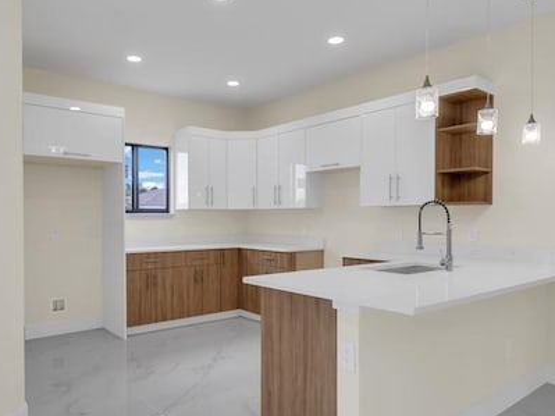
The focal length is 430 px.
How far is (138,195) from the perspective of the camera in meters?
5.09

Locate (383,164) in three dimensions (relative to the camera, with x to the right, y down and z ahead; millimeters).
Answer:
(970, -395, 4093)

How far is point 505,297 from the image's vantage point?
2.91 meters

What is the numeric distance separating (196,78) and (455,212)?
2.99 m

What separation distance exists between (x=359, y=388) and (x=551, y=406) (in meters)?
1.88

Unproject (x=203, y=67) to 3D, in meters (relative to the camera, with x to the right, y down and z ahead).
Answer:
(-0.77, -1.44, 4.41)

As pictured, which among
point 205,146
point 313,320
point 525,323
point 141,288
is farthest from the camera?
point 205,146

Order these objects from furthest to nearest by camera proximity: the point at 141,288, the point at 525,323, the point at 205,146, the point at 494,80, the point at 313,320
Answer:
the point at 205,146
the point at 141,288
the point at 494,80
the point at 525,323
the point at 313,320

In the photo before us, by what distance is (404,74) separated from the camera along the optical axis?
14.3 feet

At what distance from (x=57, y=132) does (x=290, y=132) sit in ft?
8.11

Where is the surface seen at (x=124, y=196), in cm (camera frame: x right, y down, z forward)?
(-156, -11, 424)

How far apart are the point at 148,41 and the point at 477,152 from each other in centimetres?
298

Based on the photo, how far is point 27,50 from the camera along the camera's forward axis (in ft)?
12.6

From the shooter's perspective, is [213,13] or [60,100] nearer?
[213,13]

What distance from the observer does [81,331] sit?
4.51 meters

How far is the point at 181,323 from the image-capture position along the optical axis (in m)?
4.79

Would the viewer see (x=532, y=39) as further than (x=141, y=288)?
No

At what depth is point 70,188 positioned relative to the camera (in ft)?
14.8

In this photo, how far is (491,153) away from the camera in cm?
370

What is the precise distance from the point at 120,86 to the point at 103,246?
1862 mm

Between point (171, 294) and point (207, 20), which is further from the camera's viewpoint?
point (171, 294)

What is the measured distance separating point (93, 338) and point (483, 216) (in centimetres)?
387

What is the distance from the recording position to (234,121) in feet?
20.0
